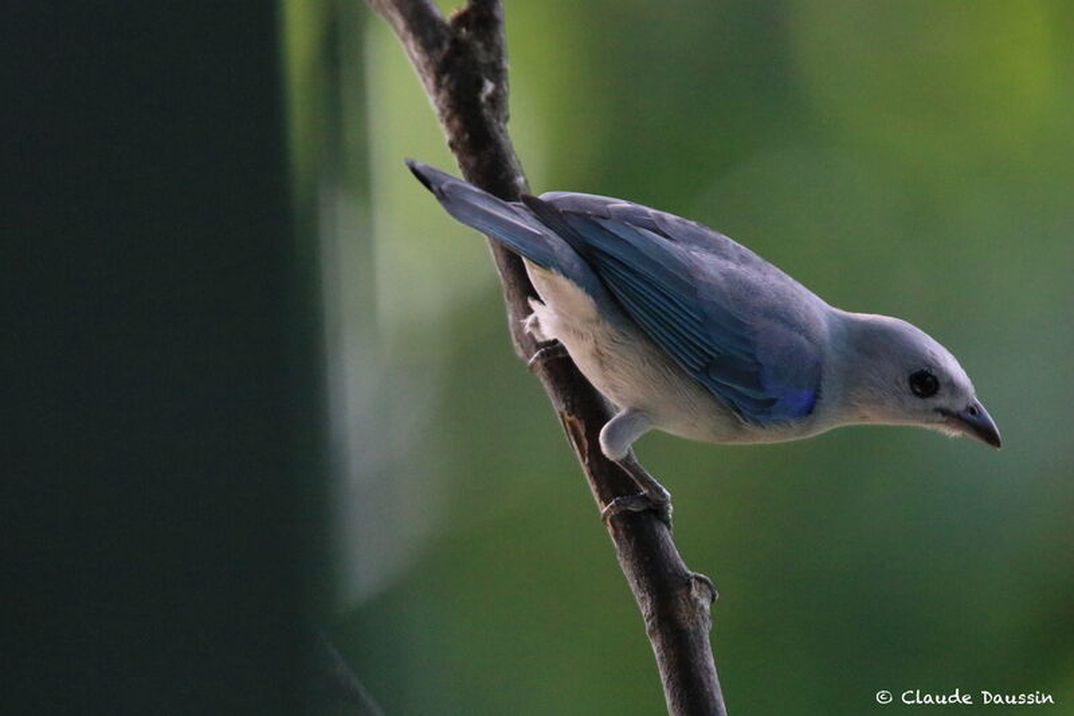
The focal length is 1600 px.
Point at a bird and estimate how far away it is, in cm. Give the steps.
Pixel: (709, 329)
Opposite edges: (407, 164), (999, 446)
Span in the image = √((999 − 407)² + (446 − 164)²) = 656 px
Physical span ≈ 15.8 cm
Distance from the camera = focal length × physical span ÷ span in the image = 1600 × 15.8 ÷ 656 = 38.5 cm
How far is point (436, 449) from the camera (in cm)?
47.2
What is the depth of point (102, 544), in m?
0.216
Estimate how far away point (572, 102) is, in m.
0.488
